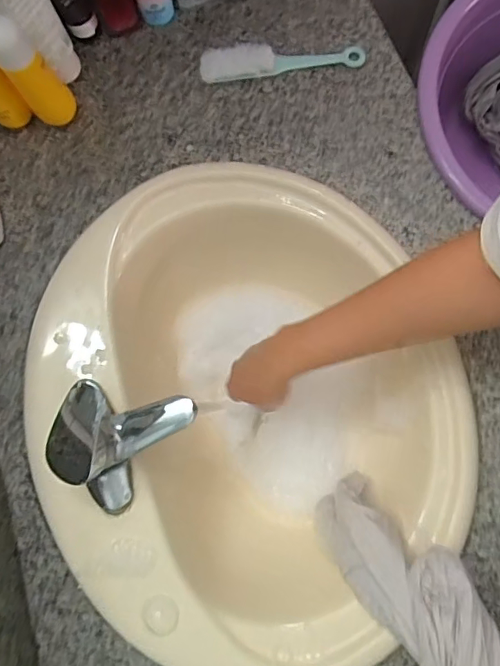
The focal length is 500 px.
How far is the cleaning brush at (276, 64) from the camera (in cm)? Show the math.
Edge pixels: (199, 68), (363, 49)
Real size across the view ≈ 20.8 cm
Size in the image = √((363 - 199)² + (68 - 49)²) = 165 px
Depth = focal length · real size / size in the image = 500 · 20.8 / 165 = 63.0 cm
